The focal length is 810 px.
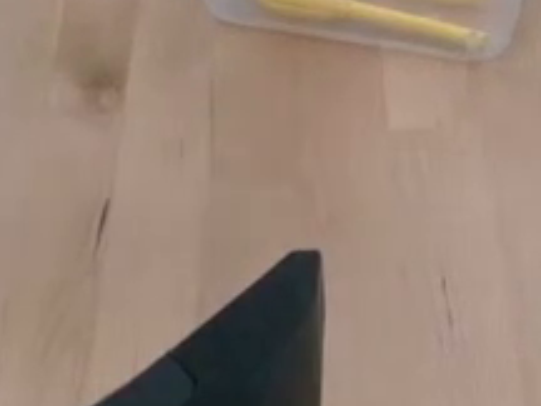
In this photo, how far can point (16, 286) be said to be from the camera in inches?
15.86

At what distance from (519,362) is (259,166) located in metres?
0.16

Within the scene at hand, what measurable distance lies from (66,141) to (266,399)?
388 mm

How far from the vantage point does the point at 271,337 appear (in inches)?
3.15

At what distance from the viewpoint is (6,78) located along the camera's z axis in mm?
475

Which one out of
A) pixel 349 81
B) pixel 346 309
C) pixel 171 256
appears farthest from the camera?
pixel 349 81

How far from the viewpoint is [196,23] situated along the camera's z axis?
0.47 metres

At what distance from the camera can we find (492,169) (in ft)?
1.28

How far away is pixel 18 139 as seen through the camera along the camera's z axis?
450mm

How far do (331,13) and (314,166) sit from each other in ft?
0.29

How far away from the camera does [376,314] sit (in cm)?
36.3

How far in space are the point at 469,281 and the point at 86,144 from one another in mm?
212

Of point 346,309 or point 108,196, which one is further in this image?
point 108,196

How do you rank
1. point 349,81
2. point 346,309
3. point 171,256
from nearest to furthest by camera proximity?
point 346,309 < point 171,256 < point 349,81

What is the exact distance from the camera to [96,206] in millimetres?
419

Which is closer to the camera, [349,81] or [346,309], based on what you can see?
[346,309]

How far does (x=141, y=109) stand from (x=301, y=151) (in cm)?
9.4

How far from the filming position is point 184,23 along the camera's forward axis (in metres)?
0.47

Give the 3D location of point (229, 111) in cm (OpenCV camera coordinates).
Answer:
(-2.1, -4.9, 43.6)

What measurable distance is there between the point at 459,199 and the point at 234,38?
0.16 m

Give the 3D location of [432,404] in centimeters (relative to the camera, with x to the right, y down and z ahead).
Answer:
(6.8, 8.4, 33.9)

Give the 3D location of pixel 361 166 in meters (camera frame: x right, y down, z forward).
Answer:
(0.046, -0.018, 0.405)
